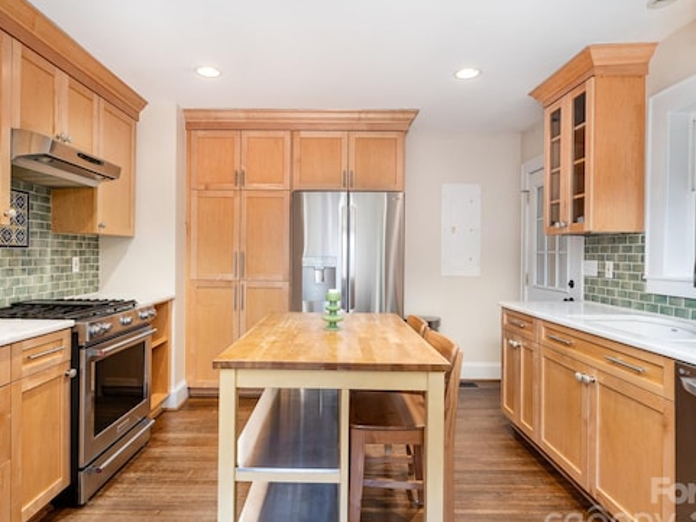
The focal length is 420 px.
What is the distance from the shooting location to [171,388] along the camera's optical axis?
3364 mm

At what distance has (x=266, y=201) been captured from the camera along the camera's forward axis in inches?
143

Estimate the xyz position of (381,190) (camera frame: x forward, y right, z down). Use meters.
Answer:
(3.63, 0.28, -0.62)

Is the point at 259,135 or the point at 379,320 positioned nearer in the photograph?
the point at 379,320

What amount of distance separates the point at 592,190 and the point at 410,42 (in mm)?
1372

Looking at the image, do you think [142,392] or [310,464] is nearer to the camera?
[310,464]

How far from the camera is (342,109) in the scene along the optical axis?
3.50 metres

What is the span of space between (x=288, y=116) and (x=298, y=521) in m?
2.92

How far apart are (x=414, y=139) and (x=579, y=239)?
1848 mm

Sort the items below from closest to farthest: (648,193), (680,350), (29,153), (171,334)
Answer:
(680,350) → (29,153) → (648,193) → (171,334)

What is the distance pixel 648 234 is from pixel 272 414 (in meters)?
2.37

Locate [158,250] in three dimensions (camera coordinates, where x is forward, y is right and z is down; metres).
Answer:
(3.37, -1.54, -0.08)

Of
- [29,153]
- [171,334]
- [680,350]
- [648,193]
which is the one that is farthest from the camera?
[171,334]

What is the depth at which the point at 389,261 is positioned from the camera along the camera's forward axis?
348cm

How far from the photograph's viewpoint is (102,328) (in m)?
2.17

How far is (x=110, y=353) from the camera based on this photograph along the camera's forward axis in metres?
2.24

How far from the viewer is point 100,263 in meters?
3.38

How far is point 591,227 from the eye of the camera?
2551 mm

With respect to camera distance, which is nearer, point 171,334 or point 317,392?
point 317,392

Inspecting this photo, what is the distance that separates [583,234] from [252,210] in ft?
8.49

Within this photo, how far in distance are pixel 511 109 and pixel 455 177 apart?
92 cm

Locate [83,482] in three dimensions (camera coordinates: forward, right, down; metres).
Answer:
(2.08, -1.32, 1.10)

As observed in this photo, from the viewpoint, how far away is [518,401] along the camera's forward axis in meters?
2.82
